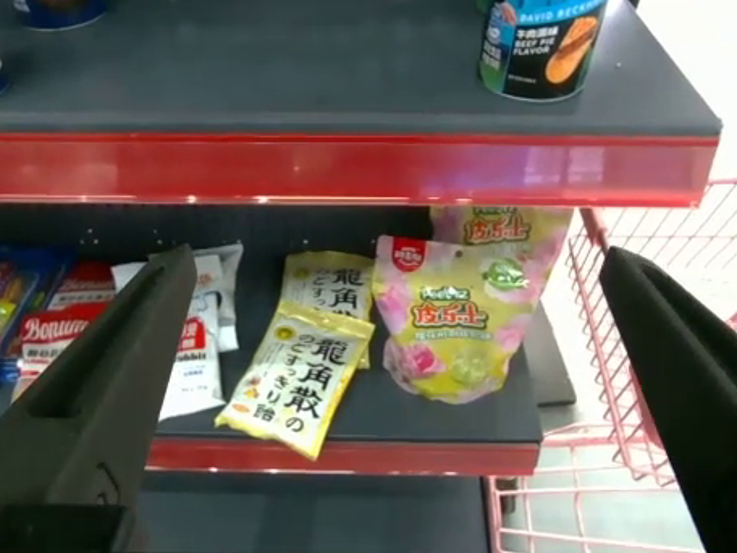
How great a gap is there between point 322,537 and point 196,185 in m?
0.785

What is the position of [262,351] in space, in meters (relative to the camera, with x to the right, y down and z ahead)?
(-0.134, 0.096, 0.669)

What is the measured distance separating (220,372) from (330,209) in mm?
262

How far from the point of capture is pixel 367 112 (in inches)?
11.91

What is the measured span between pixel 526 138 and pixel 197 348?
0.494 metres

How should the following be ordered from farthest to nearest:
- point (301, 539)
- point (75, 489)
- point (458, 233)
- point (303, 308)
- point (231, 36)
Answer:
point (301, 539) → point (303, 308) → point (458, 233) → point (231, 36) → point (75, 489)

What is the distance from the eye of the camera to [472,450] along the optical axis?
24.44 inches

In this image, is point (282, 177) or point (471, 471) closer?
point (282, 177)

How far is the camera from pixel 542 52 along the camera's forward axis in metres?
0.297

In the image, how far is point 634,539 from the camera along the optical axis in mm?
1031

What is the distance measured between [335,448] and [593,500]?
2.378 ft

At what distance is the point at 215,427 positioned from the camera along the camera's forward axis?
62.3 cm

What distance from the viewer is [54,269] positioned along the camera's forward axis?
76.5 cm

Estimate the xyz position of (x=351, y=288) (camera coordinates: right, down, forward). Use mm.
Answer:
(-23, 18, 739)

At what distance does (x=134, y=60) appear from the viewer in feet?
1.160

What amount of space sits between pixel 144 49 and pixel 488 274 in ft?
1.203

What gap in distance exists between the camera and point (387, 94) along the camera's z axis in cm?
32.0

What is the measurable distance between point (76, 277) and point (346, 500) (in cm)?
58.8

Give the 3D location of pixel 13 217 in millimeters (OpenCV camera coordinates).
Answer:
(-515, -86, 759)

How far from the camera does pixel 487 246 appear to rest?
55.0 centimetres

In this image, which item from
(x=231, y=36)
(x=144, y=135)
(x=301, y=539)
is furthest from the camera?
(x=301, y=539)

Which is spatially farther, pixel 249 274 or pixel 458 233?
pixel 249 274

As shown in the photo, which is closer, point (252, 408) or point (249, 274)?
point (252, 408)
